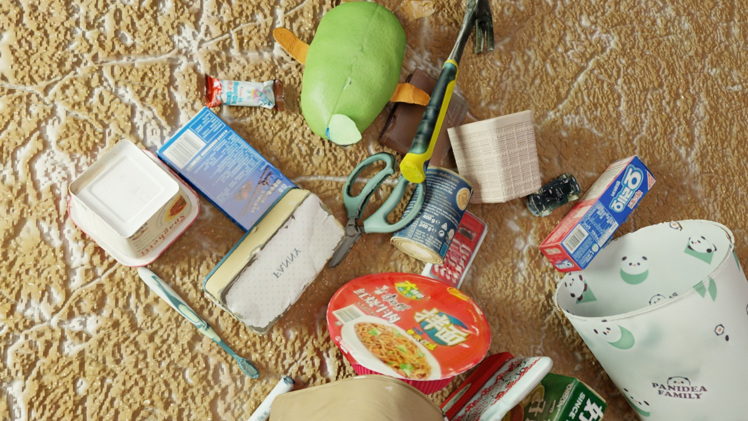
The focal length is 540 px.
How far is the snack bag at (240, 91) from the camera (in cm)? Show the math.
Edges: (205, 91), (284, 95)
True size ~ 10.1 cm
Size in pixels = sqrt((284 - 205)**2 + (95 - 91)**2) = 79 px
Distance = focal length * true size / size in pixels = 540 * 10.1 / 79 = 69.0 cm
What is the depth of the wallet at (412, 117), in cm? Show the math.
Edges: (435, 78), (401, 155)
True size ~ 11.8 cm
Size in pixels = sqrt((435 - 401)**2 + (155 - 78)**2) = 84 px
Distance = focal length * true size / size in pixels = 540 * 11.8 / 84 = 75.9 cm
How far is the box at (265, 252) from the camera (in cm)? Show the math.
Edges: (326, 206), (227, 312)
True size ~ 17.3 cm
Size in pixels = sqrt((326 - 227)**2 + (312 - 206)**2) = 145 px
Distance = focal length * true size / size in pixels = 540 * 17.3 / 145 = 64.4 cm
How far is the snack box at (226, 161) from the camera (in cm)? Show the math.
Edges: (180, 128), (270, 207)
True size ~ 14.8 cm
Size in pixels = sqrt((270 - 180)**2 + (207 - 128)**2) = 120 px
Distance = focal length * true size / size in pixels = 540 * 14.8 / 120 = 66.6 cm
